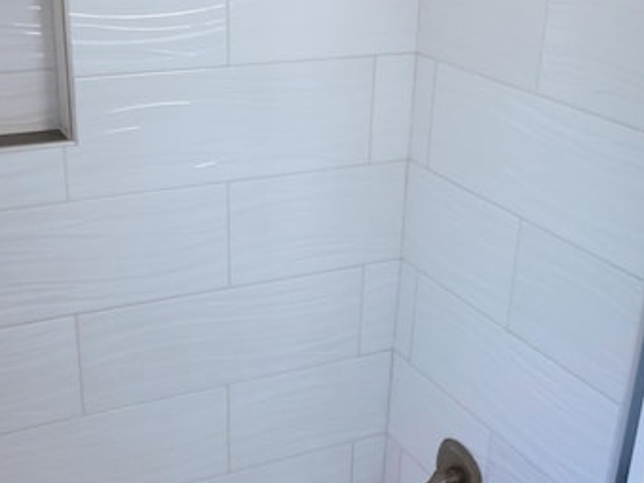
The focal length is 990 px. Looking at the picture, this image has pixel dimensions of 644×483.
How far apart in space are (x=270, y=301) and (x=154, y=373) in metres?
0.29

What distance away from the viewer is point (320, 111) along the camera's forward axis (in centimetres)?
208

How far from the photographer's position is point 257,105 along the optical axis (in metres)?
2.01

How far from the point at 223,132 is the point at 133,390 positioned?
58cm

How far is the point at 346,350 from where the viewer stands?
232 centimetres

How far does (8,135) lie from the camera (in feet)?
6.17

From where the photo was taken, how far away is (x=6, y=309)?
1.90 metres

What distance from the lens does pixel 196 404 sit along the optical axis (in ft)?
7.16

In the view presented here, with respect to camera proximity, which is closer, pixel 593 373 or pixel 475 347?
pixel 593 373

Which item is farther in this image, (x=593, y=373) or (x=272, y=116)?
(x=272, y=116)

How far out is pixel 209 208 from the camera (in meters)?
2.04

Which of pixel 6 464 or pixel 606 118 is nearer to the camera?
pixel 606 118

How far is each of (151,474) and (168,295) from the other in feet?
1.41

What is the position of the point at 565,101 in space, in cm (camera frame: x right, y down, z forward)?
(41, -24, 170)

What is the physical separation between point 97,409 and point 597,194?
3.62 feet

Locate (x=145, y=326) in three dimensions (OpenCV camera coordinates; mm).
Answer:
(-366, 176, 2056)

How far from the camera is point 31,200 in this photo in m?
1.86

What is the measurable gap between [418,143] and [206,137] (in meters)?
0.47

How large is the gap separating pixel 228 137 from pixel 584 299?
2.52ft

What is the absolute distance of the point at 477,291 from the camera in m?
2.01

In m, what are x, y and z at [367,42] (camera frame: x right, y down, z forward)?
(0.09, -0.41, 2.07)
